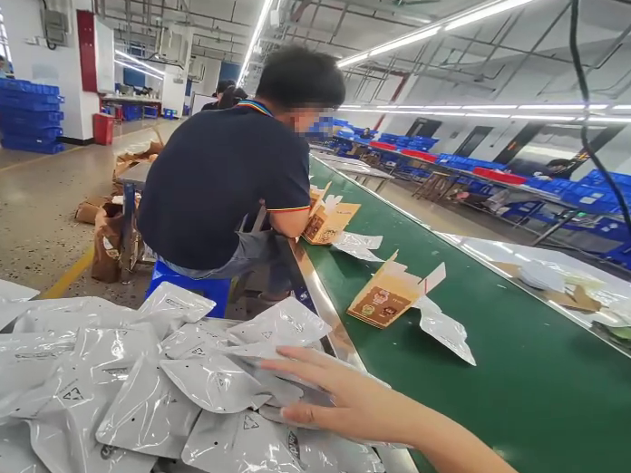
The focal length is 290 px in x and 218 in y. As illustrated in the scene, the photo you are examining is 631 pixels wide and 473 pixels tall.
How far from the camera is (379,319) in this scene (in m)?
0.566

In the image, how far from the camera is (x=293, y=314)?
47.0 cm

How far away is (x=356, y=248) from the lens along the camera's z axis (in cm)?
87.8

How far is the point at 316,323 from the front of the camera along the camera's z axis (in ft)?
1.467

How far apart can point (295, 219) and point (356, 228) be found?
1.524ft

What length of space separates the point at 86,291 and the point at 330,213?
4.299 ft

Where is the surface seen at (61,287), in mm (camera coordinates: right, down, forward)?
(-1281, 338, 1151)

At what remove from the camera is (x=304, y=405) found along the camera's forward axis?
0.239 m

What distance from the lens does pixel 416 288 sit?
1.806 feet

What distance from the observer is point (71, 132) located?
3650 mm

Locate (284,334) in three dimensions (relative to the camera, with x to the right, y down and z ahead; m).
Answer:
(-0.044, 0.198, 0.429)

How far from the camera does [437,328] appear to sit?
1.966 feet

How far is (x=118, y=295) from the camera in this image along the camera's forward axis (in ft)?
4.020

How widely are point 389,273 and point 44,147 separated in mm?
4836

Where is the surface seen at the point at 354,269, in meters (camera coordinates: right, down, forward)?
(0.097, 0.120, 0.837)

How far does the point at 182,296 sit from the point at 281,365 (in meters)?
0.228
